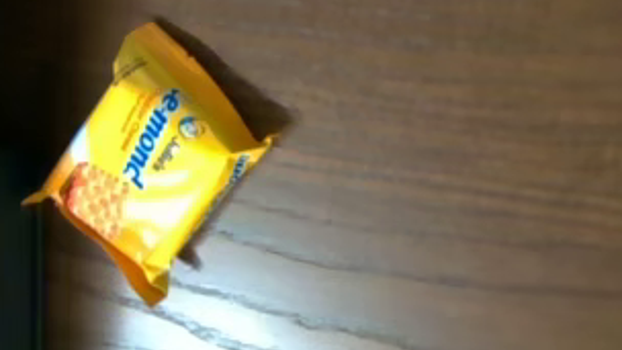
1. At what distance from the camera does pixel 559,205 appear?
about 22.6cm
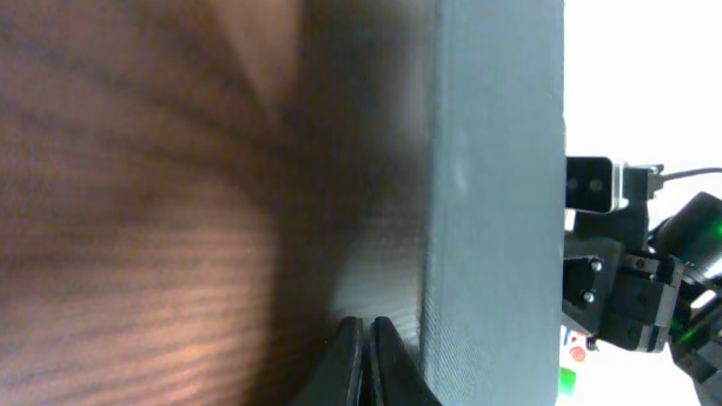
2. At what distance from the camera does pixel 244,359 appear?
about 14.3cm
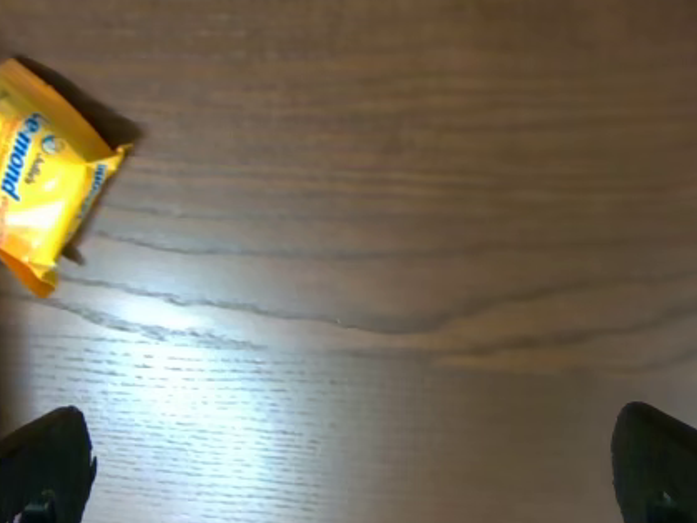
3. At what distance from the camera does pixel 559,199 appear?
about 23.1cm
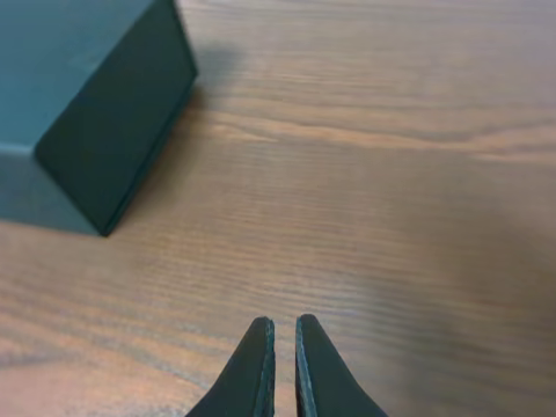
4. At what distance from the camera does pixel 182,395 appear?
about 18.2cm
